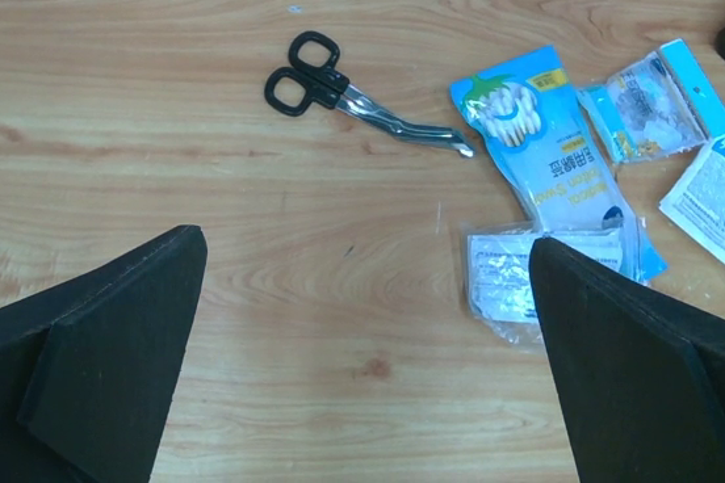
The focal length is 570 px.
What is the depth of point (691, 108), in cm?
40.4
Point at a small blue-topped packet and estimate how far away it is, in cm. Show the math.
Position in the image: (657, 112)
Edge pixels: (632, 65), (678, 151)
Span in the image = √((678 − 632)² + (151 − 65)²) = 98 px
Actual span ≈ 7.0 cm
Distance from the camera = focal length × actual span / span in the image = 570 × 7.0 / 98 = 40.7 cm
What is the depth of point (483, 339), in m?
0.367
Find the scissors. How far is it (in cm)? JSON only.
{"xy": [327, 89], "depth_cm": 38.2}
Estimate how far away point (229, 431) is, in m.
0.334
